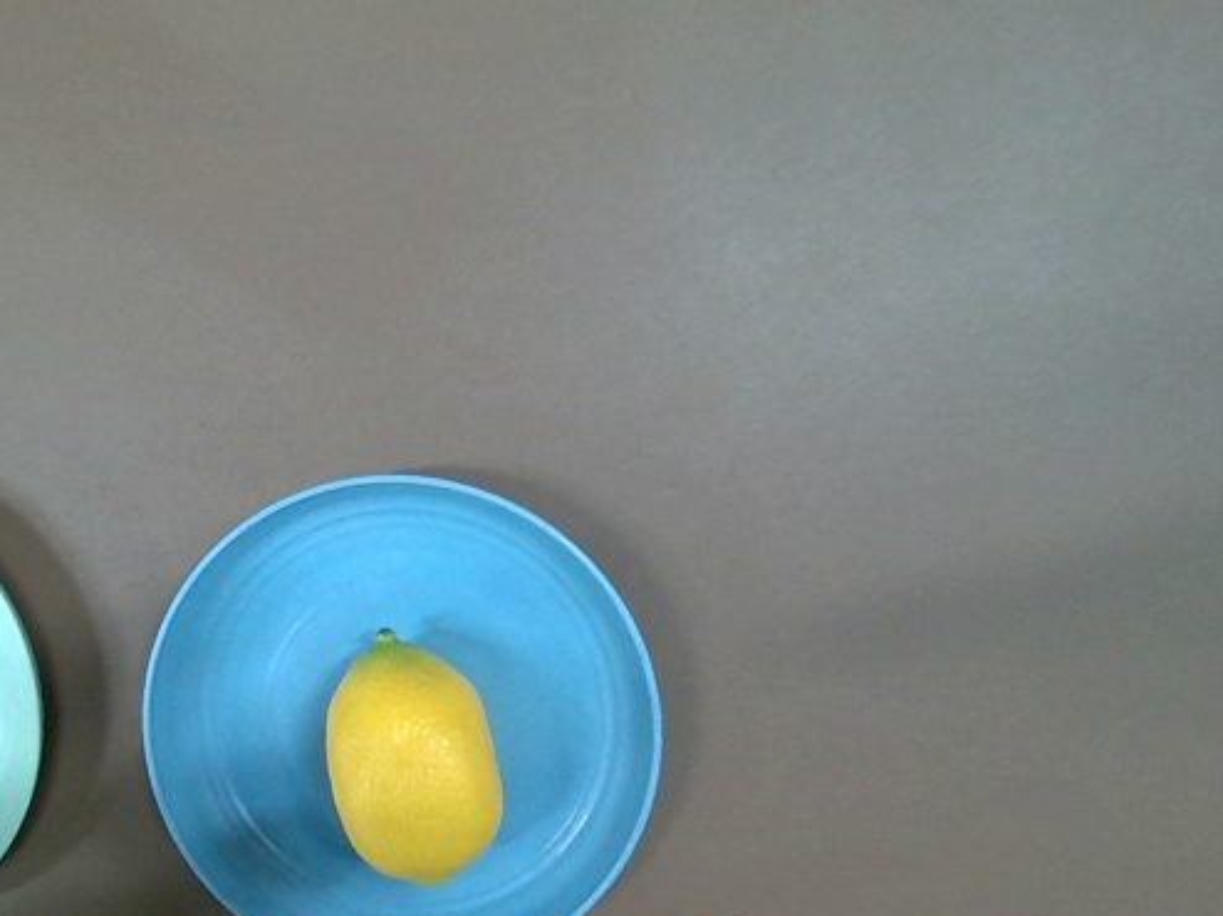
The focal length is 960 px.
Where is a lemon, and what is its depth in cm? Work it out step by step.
Pixel: (412, 756)
Edges: (385, 629), (436, 881)
Size in pixels = sqrt((436 - 385)**2 + (881 - 629)**2) = 257 px
Physical size ~ 9.1 cm
Depth = focal length * physical size / size in pixels = 960 * 9.1 / 257 = 34.0 cm
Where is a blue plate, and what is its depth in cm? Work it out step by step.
Pixel: (444, 563)
Edges: (144, 727), (659, 727)
Size in pixels = 659 - 144 = 515 px
Physical size ~ 19.6 cm
Depth = focal length * physical size / size in pixels = 960 * 19.6 / 515 = 36.5 cm
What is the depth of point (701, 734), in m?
0.377
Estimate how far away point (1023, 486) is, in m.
0.355
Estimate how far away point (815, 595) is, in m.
0.367
